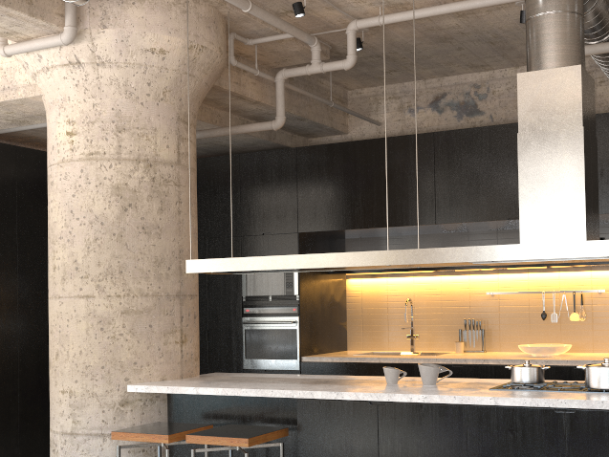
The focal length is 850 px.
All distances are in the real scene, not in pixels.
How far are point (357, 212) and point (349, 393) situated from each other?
3.34 m

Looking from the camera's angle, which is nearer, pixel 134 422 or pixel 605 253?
pixel 605 253

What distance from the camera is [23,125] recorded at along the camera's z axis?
24.3 feet

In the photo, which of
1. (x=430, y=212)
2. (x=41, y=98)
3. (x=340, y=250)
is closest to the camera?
(x=41, y=98)

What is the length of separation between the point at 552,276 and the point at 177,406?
3999mm

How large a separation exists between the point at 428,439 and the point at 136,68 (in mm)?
3244

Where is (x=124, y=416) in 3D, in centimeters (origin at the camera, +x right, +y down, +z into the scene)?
(-124, 130, 589)

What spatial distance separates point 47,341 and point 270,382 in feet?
11.9

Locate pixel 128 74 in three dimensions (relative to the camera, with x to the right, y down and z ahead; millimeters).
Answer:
(-1206, -1060, 6044)

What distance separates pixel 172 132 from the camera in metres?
6.26

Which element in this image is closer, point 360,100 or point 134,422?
point 134,422

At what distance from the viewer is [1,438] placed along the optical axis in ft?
25.9

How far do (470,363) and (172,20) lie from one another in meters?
3.82

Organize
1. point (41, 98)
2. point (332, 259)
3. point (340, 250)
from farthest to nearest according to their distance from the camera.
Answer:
point (340, 250)
point (41, 98)
point (332, 259)

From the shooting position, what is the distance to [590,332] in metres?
7.87

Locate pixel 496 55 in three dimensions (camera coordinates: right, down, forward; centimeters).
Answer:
(183, -164, 807)

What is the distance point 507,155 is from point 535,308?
169 centimetres

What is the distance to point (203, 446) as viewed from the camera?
585 cm

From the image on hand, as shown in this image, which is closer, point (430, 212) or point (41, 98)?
point (41, 98)

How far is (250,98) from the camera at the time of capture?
7.75 m

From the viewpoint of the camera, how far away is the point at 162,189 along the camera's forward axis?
6.15 m

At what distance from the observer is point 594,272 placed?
7.90 metres

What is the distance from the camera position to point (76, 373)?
597 centimetres
